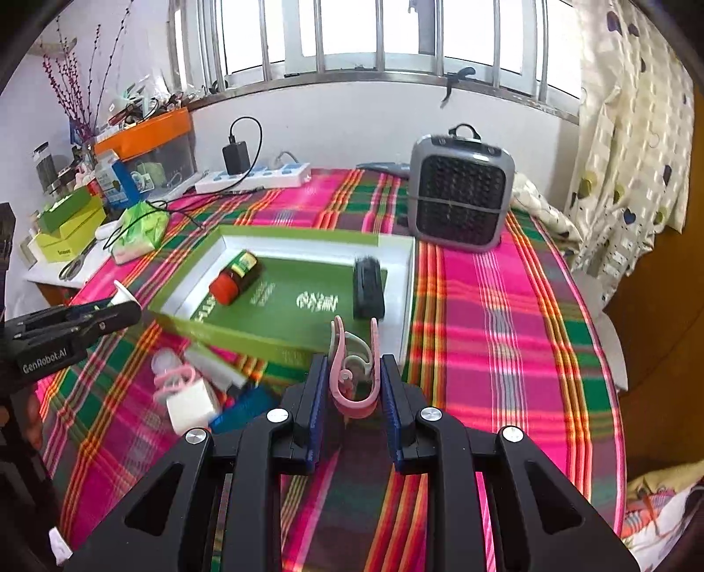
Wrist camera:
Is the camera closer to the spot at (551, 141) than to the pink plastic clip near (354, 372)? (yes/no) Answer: no
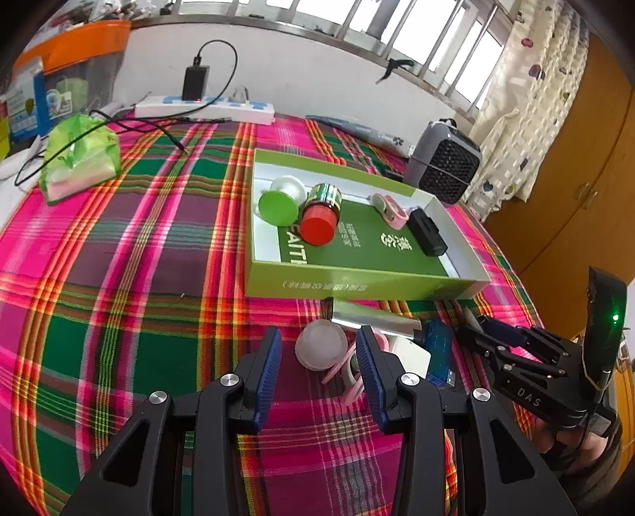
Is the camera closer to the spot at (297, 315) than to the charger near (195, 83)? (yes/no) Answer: yes
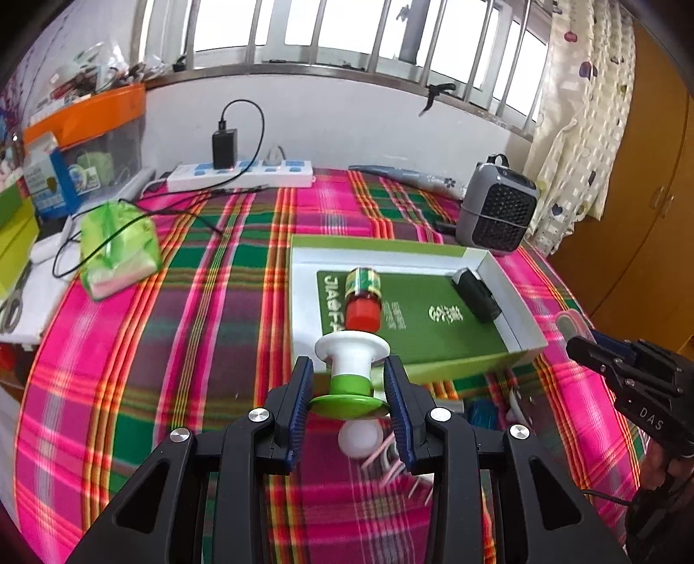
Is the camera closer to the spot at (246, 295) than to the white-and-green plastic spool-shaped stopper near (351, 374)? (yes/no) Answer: no
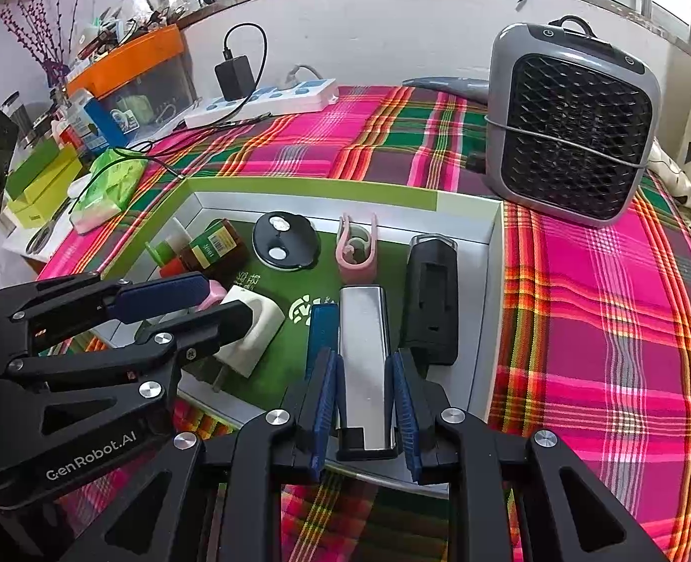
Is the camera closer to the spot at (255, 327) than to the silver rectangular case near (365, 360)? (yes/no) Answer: no
